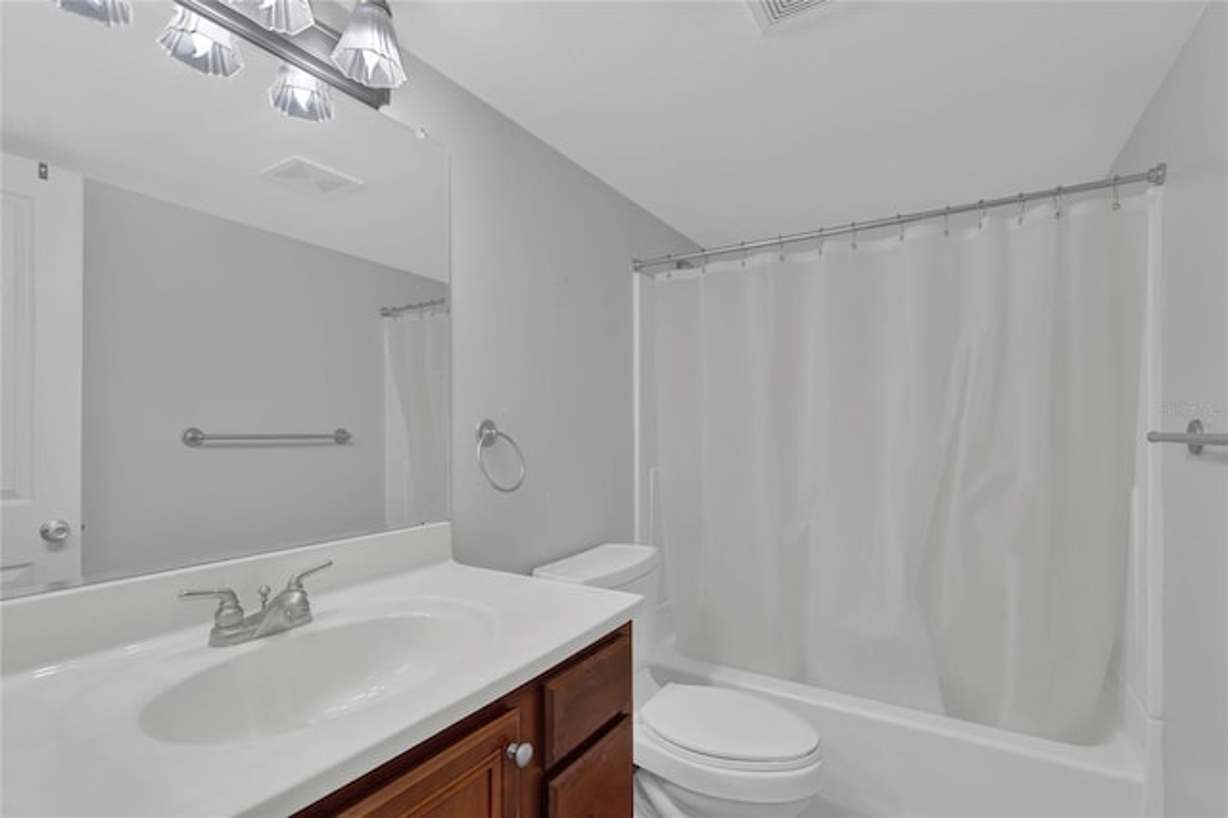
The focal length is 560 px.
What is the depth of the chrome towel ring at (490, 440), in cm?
158.8
